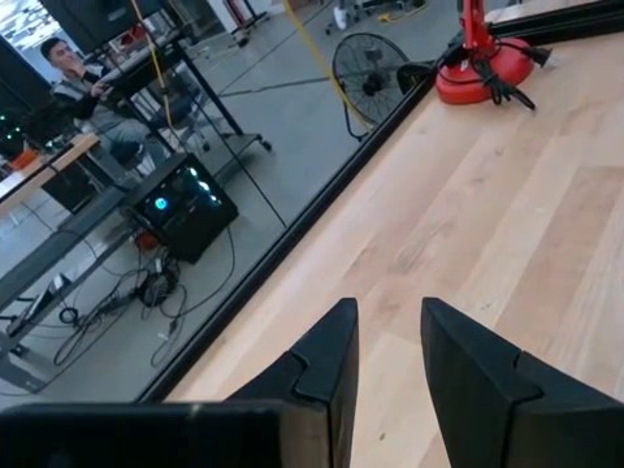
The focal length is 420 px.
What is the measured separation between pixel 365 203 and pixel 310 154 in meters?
2.437

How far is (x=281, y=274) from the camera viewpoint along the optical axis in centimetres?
56.1

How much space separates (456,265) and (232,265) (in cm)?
210.2

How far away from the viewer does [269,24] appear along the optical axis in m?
5.828

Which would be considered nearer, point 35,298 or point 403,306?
point 403,306

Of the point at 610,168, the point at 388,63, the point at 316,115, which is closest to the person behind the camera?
the point at 610,168

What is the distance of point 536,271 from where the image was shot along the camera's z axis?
0.361 m

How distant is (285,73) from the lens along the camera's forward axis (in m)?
4.625

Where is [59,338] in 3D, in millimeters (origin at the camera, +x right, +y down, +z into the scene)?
(-1636, 681, 2855)

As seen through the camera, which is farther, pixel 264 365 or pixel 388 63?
pixel 388 63

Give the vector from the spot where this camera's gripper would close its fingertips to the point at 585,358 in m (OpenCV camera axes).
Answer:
(0.181, 0.071, 0.182)

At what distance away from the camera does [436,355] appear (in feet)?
0.291

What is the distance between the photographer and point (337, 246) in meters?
0.542

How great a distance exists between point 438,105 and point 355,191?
0.688 feet

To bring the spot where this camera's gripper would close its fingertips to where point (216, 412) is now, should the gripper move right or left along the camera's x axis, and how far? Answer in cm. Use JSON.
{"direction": "left", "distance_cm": 2.8}

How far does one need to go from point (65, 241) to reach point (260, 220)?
43.12 inches

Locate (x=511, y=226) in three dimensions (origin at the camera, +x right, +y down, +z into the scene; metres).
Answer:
(0.203, -0.007, 0.412)

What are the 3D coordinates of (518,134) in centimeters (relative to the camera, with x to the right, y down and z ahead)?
(26.0, -12.6, 51.0)

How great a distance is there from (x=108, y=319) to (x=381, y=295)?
268.3 centimetres

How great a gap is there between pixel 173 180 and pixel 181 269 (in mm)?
557

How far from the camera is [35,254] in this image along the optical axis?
2.442 metres

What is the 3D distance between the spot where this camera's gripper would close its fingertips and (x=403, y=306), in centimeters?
32.0

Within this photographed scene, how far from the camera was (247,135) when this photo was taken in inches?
139.53

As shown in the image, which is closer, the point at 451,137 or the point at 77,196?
the point at 451,137

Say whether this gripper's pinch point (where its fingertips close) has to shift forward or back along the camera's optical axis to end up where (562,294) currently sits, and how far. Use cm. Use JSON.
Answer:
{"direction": "forward", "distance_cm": 22.5}

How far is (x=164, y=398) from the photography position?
50.7cm

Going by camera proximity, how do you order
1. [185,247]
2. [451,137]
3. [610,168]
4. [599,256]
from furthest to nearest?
1. [185,247]
2. [451,137]
3. [610,168]
4. [599,256]
